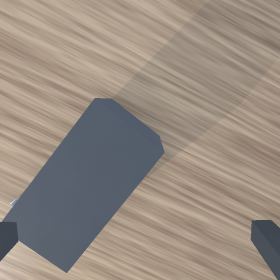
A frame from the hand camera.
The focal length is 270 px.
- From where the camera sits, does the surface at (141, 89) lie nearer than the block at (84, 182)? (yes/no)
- no
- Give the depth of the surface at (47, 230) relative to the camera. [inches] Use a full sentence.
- The estimated depth of the surface at (47, 230) from the camera is 6.7 inches.
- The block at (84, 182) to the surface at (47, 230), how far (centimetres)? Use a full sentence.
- Taking depth into account, the block at (84, 182) and the surface at (47, 230) are 3.9 centimetres apart.
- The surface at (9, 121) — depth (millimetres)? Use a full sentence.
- Looking through the camera, the surface at (9, 121) is about 236 millimetres away.
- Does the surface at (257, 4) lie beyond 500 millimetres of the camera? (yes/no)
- no
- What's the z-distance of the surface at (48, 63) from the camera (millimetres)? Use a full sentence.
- From the viewpoint of this photo, the surface at (48, 63) is 228 millimetres away.
